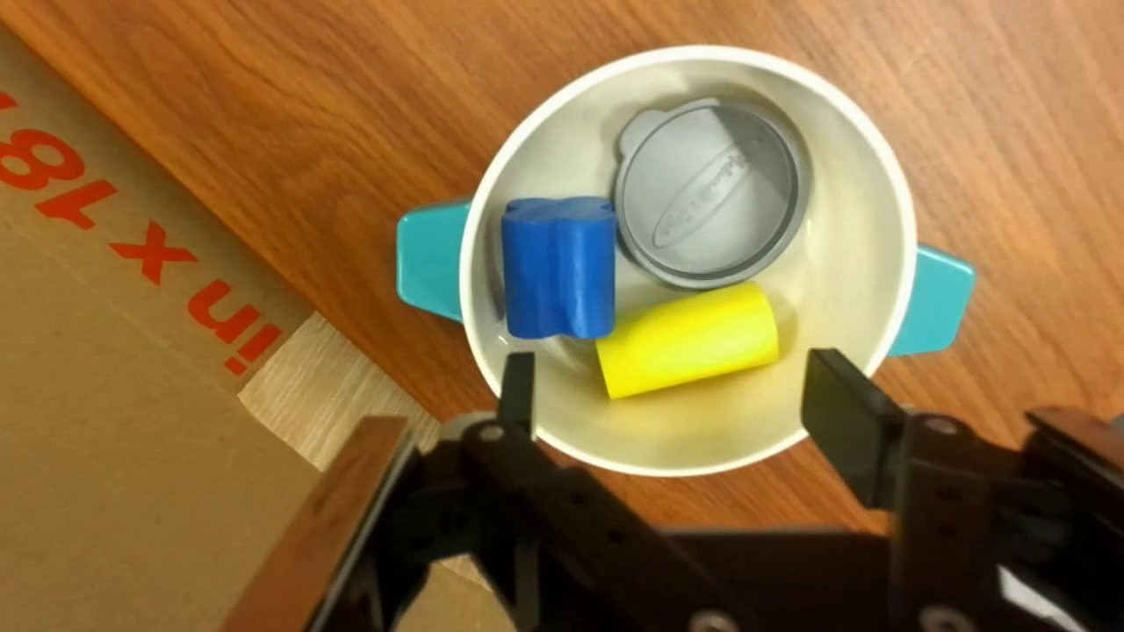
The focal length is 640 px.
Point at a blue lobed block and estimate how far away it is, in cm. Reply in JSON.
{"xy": [558, 269], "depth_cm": 20.2}
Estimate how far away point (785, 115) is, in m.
0.211
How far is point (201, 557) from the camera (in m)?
0.195
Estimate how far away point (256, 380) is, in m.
0.245
